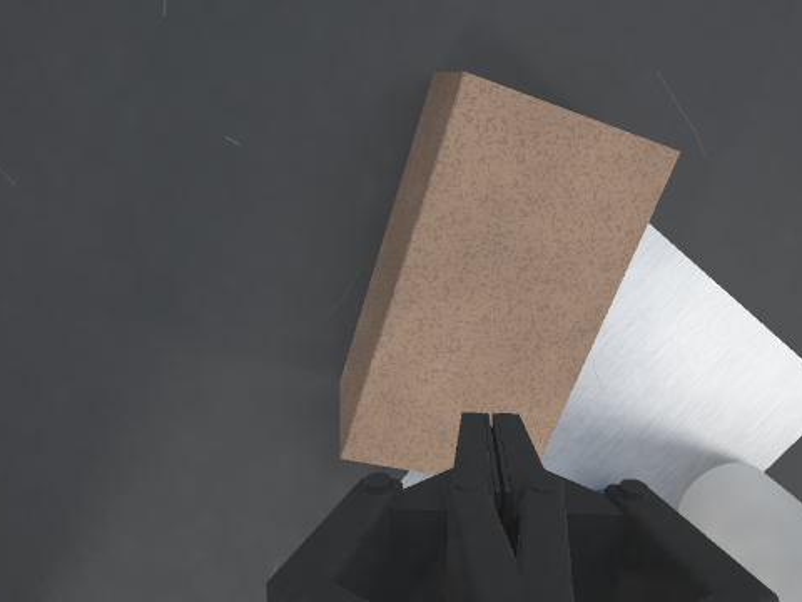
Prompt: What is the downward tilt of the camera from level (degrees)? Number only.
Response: 68

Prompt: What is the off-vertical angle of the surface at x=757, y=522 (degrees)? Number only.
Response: 2

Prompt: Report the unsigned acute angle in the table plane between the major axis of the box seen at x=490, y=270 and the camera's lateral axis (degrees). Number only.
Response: 73

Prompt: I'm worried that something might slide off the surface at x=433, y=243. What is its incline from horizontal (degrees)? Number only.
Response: 0

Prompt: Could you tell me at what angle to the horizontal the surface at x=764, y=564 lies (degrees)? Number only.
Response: 89

